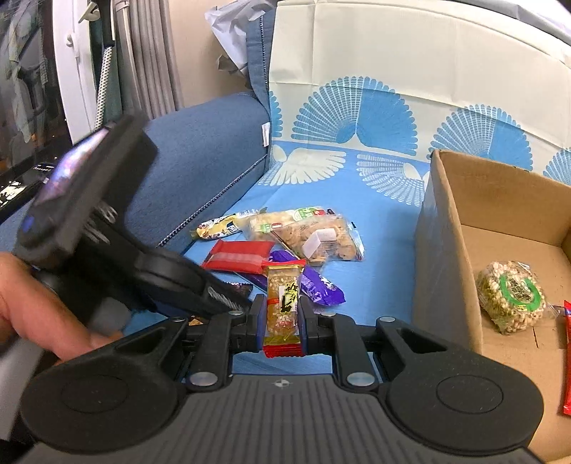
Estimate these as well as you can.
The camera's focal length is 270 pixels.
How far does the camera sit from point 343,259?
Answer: Somewhere near 12.7 inches.
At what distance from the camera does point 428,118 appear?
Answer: Roughly 17.5 inches from the viewpoint.
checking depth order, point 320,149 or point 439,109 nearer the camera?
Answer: Point 439,109 is closer.
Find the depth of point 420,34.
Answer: About 14.5 inches from the camera.
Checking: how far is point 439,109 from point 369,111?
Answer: Estimated: 6.0 inches.
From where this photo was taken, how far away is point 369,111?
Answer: I'd estimate 19.2 inches.
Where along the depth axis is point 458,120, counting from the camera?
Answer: 16.5 inches, roughly.
